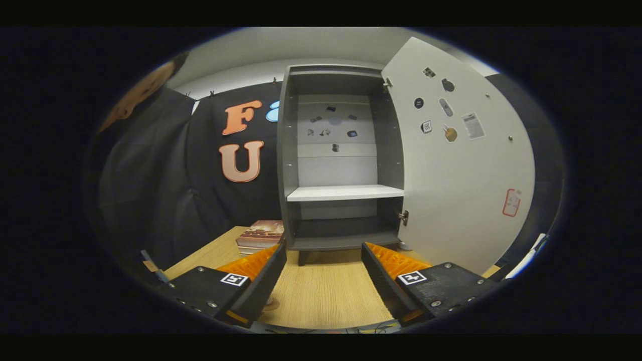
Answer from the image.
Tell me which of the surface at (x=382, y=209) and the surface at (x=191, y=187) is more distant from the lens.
The surface at (x=191, y=187).
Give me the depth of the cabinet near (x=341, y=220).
About 0.795 m.
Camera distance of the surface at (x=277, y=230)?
About 0.698 m.
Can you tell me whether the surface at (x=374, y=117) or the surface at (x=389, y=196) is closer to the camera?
The surface at (x=389, y=196).
